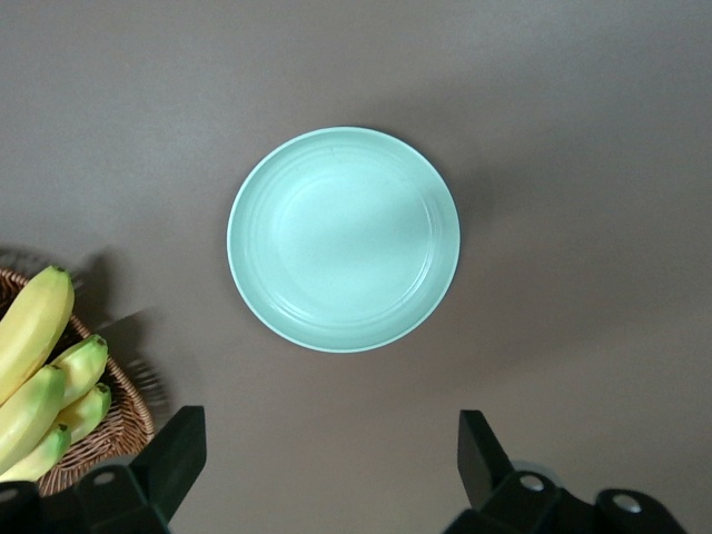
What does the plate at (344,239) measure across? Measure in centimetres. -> Around 19.8 centimetres, I'd say.
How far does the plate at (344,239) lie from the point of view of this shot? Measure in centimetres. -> 38.8 centimetres from the camera.
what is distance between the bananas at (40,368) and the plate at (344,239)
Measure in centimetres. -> Looks like 26.2 centimetres.
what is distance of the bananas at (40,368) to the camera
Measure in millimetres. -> Around 330 millimetres.
